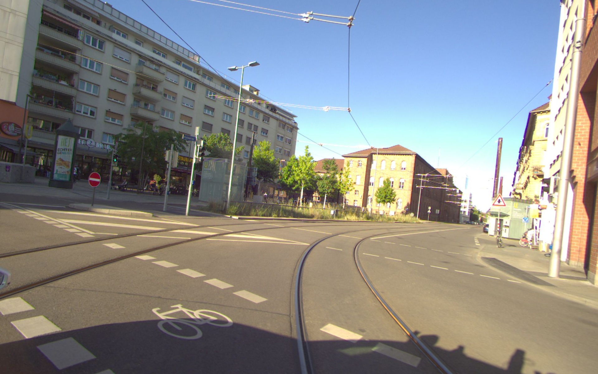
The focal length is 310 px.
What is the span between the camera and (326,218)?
2685 centimetres

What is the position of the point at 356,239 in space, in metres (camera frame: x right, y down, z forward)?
(2.80, 2.09, 15.24)

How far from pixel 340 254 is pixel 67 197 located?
68.9 feet

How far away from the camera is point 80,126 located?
37839 millimetres

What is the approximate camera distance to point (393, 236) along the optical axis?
20.2 metres

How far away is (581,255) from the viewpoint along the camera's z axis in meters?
12.9

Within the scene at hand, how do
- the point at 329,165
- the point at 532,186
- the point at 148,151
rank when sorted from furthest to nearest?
1. the point at 329,165
2. the point at 532,186
3. the point at 148,151

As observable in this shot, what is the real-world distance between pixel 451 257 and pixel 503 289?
5.34 m

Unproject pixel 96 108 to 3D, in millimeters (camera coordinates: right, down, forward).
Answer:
(-25956, -10686, 39182)

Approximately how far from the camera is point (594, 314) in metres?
6.41

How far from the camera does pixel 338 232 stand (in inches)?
690

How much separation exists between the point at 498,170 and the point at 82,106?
5485 cm

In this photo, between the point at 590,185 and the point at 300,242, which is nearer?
the point at 300,242

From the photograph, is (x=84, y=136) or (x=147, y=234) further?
(x=84, y=136)

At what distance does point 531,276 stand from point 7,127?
42.7m

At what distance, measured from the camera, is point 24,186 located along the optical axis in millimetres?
24530

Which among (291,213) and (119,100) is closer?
(291,213)

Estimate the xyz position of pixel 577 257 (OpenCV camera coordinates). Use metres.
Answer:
(11.73, 2.52, 13.01)

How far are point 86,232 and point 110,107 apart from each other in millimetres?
39445

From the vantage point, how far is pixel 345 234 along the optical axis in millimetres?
17027

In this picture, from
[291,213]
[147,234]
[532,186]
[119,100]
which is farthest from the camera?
[119,100]

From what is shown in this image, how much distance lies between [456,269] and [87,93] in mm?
45219

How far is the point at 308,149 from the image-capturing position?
27.1 m
